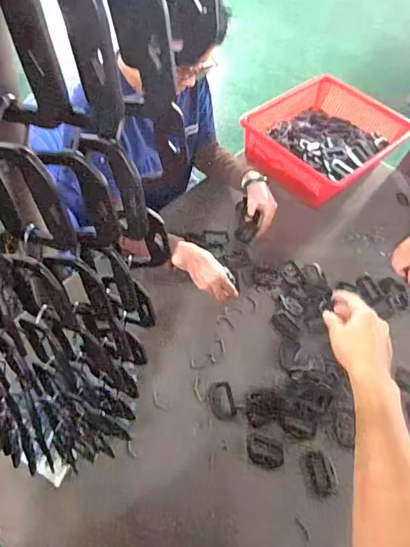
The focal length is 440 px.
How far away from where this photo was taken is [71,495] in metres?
0.72

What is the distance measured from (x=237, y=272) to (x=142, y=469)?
423mm

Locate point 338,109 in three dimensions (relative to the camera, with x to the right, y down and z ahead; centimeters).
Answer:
(38.1, -47.5, 124.7)

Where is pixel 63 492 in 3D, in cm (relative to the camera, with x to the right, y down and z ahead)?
(-22.0, 33.0, 71.5)

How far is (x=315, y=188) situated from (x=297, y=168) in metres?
0.06

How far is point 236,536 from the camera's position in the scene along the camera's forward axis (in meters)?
0.74

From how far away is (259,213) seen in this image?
101.1cm

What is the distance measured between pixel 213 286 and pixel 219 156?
1.290ft

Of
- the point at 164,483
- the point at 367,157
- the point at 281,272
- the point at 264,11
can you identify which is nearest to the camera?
the point at 164,483

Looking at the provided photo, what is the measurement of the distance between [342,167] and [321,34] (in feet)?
5.91

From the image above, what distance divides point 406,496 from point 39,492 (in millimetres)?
523

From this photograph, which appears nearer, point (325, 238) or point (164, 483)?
point (164, 483)

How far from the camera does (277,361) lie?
881 millimetres

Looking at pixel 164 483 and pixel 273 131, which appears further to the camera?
pixel 273 131

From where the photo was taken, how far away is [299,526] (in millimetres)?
747

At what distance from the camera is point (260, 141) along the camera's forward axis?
3.535 ft

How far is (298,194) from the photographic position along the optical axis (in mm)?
1084

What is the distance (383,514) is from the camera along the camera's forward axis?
1.404 feet

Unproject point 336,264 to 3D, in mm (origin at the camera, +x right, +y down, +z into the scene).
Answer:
(299, -27, 1057)

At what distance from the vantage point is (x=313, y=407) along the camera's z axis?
32.69 inches

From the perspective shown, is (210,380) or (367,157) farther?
(367,157)

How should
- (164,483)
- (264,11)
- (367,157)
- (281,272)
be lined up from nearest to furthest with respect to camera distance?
(164,483) < (281,272) < (367,157) < (264,11)

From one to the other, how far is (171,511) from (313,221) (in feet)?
2.18
